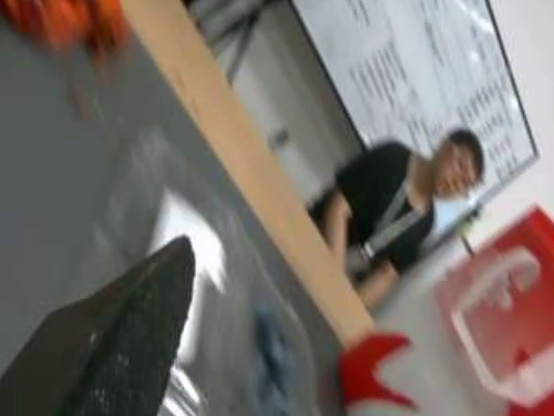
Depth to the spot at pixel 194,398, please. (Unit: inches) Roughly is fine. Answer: Roughly 14 inches.
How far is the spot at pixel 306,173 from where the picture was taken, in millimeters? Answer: Roughly 3461 millimeters.
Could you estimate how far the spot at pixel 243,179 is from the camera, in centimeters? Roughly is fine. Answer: Roughly 67 centimeters.
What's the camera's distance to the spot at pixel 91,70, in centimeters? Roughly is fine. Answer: Roughly 43 centimeters.
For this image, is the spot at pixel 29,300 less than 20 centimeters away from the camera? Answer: No.
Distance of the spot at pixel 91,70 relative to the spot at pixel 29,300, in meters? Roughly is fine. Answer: Roughly 0.20 meters.
